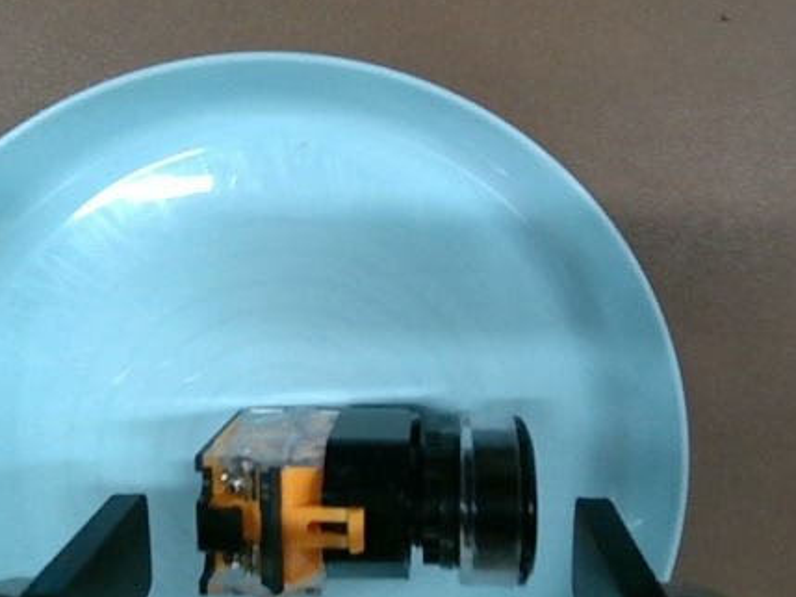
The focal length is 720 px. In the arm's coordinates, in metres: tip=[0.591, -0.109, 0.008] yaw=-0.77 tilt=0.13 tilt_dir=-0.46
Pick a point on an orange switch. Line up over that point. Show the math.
Orange switch: at (366, 497)
Spot straight below the gripper: (361, 537)
Gap right in the picture ≈ 0.000 m
Gap up in the picture ≈ 0.018 m
Picture right, in the arm's axes = (cos(yaw), sin(yaw)) = (cos(-0.77), sin(-0.77)) = (0.718, -0.696)
Picture up, in the arm's axes = (-sin(yaw), cos(yaw)) = (0.696, 0.718)
Move = gap right * picture right + gap up * picture up = 0.000 * (0.718, -0.696) + 0.018 * (0.696, 0.718) = (0.013, 0.013) m
Target = tip + move = (0.591, -0.109) + (0.013, 0.013) = (0.604, -0.096) m
Length of the move = sqrt(0.013^2 + 0.013^2) = 0.018 m
Lined up already (within 0.02 m)? 0.018 < 0.02, so yes
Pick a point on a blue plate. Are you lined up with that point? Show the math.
Blue plate: at (251, 238)
Spot straight below the gripper: (361, 537)
Gap right in the picture ≈ -0.024 m
Gap up in the picture ≈ 0.069 m
Picture right, in the arm's axes = (cos(yaw), sin(yaw)) = (cos(-0.77), sin(-0.77)) = (0.718, -0.696)
Picture up, in the arm's axes = (-sin(yaw), cos(yaw)) = (0.696, 0.718)
Move = gap right * picture right + gap up * picture up = -0.024 * (0.718, -0.696) + 0.069 * (0.696, 0.718) = (0.031, 0.066) m
Target = tip + move = (0.591, -0.109) + (0.031, 0.066) = (0.622, -0.043) m
Length of the move = sqrt(0.031^2 + 0.066^2) = 0.073 m
Lined up (within 0.02 m)? 0.073 >= 0.02, so no
